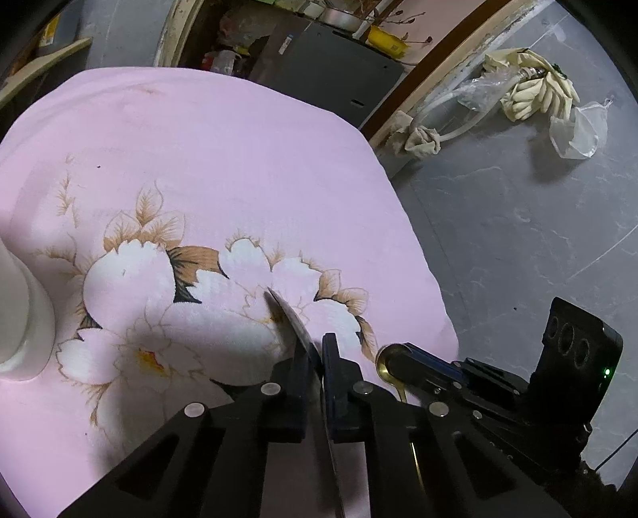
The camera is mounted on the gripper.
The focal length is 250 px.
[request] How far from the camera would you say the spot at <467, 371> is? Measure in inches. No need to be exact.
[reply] 6 in
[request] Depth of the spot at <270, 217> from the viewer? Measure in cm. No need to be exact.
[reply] 16 cm
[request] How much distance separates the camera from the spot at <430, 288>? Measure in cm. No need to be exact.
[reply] 23 cm
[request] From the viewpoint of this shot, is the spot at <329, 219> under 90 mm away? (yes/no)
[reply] no
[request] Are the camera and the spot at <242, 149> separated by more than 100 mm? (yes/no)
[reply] yes
